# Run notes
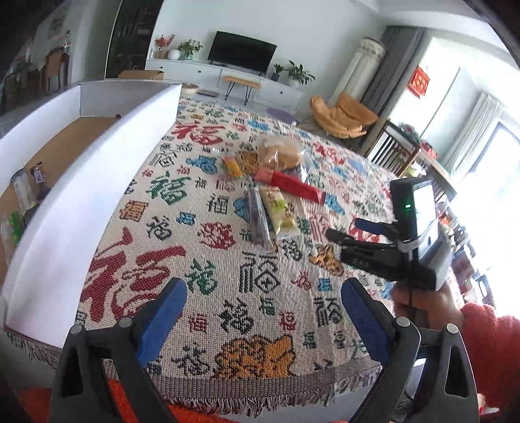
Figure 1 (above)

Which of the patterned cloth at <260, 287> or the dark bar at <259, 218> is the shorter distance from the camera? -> patterned cloth
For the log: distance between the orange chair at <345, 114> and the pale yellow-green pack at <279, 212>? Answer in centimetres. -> 237.0
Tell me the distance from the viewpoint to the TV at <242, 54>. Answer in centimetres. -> 200.2
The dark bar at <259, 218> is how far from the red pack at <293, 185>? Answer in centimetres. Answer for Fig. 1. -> 11.2
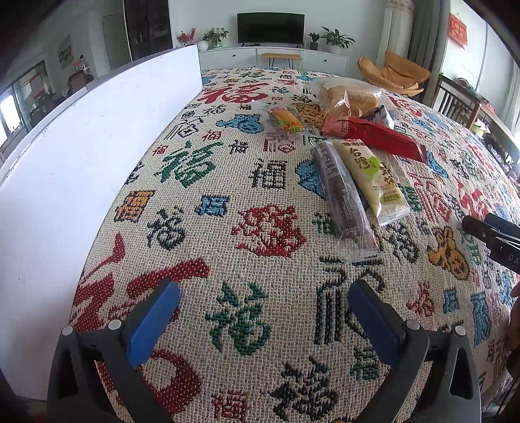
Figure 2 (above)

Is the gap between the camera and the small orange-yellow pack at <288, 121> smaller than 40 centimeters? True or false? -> True.
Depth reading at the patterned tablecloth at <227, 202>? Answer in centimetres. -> 14.8
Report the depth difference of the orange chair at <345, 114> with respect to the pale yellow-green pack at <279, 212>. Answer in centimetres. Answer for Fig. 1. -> 172.4
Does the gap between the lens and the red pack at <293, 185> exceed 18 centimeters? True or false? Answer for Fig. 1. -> True.
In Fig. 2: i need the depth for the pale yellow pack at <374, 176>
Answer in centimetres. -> 14.4
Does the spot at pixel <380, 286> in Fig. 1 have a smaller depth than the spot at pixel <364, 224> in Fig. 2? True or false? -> False.
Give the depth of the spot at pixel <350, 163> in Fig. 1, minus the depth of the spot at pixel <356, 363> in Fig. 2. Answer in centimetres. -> 52.7
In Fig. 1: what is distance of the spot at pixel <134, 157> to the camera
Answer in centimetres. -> 23.8
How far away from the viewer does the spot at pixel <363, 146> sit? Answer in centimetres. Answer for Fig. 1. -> 231.6
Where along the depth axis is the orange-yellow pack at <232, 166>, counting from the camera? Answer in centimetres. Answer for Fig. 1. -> 32.7
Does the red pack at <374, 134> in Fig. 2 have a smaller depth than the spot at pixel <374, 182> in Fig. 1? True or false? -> True.
